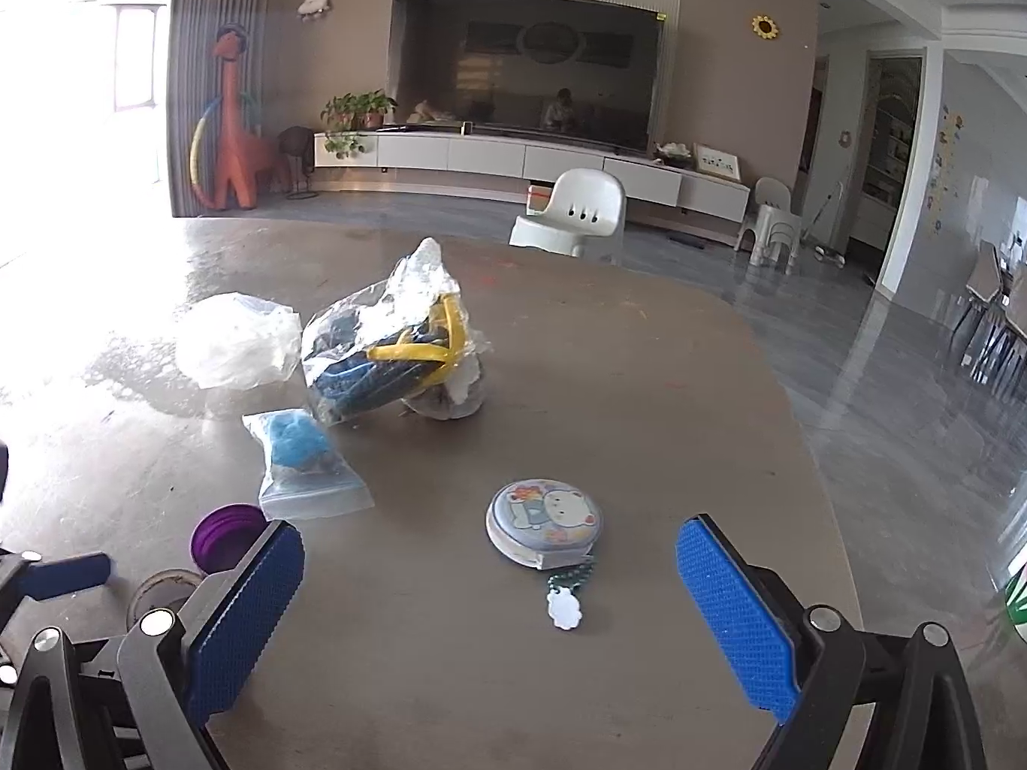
Look at the purple bottle cap at [221, 539]: is the round cartoon-printed tin at [542, 522] to its left or its right in the photo? -> right
Which way does the orange dinosaur toy at [242, 152] need to move relative to the camera to reach the round cartoon-printed tin at [542, 522], farther or closer? -> closer
Seen from the camera, does the purple bottle cap at [221, 539] have to move closer or farther to get over to the orange dinosaur toy at [242, 152]? -> farther
Is the round cartoon-printed tin at [542, 522] too wide to fit between the fingers when they open to 4.7 inches? Return a boolean. -> false
